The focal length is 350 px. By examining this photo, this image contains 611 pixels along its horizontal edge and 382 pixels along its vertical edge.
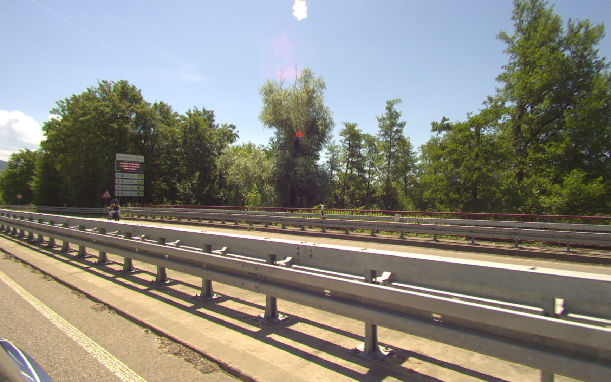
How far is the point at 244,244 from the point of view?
13.3 metres

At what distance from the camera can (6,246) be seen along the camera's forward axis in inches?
432

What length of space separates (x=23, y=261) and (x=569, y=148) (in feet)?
88.0

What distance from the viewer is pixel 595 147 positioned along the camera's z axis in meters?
21.3

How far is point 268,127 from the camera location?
3715cm

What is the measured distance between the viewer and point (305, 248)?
12169 mm

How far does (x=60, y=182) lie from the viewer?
2098 inches

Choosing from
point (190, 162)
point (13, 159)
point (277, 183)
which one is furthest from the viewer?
point (13, 159)

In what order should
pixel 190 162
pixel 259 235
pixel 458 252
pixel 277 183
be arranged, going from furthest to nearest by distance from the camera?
1. pixel 190 162
2. pixel 277 183
3. pixel 259 235
4. pixel 458 252

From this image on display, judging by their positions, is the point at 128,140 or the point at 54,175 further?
the point at 54,175

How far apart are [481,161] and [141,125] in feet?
116

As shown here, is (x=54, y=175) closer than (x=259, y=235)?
No

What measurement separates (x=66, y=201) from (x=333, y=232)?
51.5 metres

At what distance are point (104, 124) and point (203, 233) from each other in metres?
28.7

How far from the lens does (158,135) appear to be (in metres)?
42.6

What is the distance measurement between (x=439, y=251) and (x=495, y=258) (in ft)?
6.29

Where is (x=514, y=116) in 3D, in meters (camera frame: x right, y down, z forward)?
(16.53, -5.69, 27.64)

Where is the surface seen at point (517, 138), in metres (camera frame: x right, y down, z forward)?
(16.63, -4.03, 27.38)

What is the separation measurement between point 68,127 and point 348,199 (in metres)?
34.2

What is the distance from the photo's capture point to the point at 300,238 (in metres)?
16.3

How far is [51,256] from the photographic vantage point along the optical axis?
29.7 ft

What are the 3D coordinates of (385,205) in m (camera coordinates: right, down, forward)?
(8.53, 1.54, 37.09)
